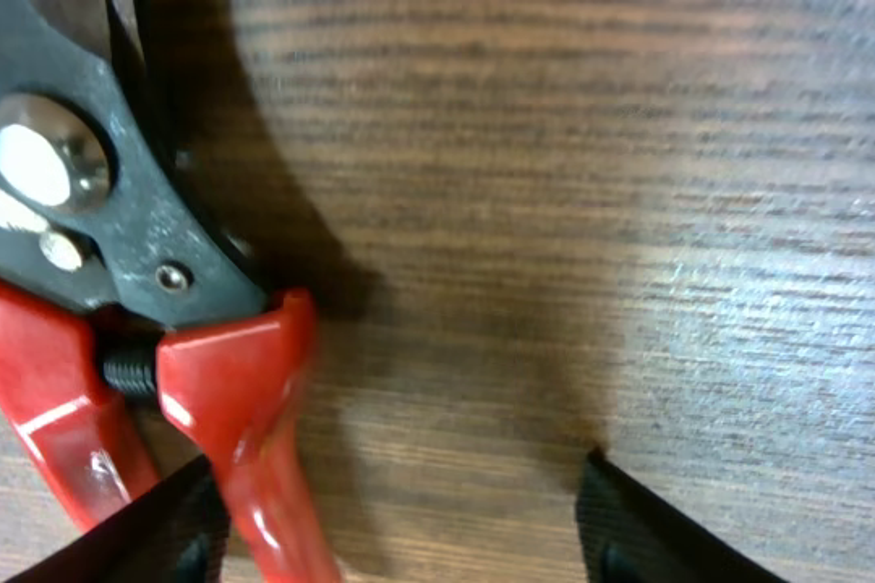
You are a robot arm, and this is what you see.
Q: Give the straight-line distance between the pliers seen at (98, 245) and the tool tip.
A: Estimated at 6.3 cm.
